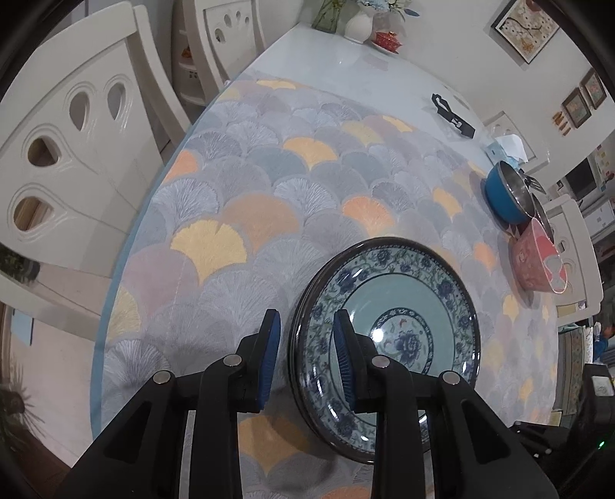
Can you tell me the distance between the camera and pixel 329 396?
5.06 inches

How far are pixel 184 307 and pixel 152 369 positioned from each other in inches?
1.99

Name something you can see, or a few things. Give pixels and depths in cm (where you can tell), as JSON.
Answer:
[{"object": "red dish", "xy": [387, 39]}, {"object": "vase", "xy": [359, 24]}, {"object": "pink bowl", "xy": [538, 260]}, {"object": "tissue pack", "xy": [507, 148]}, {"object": "blue bowl", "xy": [503, 192], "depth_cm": 27.0}, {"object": "blue-and-white floral plate", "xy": [400, 306], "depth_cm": 17.2}]

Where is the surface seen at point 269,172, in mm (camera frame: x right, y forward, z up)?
(-32, 202, 76)

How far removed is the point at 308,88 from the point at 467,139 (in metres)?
0.446

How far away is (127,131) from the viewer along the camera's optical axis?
21.4 centimetres

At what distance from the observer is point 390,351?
0.158 meters

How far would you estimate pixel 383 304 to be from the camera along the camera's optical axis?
168mm

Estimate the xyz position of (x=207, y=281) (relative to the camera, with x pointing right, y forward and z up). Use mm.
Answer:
(-67, 152, -18)

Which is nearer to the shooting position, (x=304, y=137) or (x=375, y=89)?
(x=304, y=137)

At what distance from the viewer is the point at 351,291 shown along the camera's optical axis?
16.1 cm

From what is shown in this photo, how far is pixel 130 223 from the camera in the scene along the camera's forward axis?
0.261 metres

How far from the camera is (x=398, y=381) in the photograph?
6.6 cm

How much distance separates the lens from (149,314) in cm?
13.1

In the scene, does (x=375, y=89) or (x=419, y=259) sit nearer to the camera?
(x=419, y=259)

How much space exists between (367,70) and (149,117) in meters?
0.493

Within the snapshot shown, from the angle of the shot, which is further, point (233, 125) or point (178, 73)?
point (178, 73)

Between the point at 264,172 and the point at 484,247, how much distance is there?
0.302 m
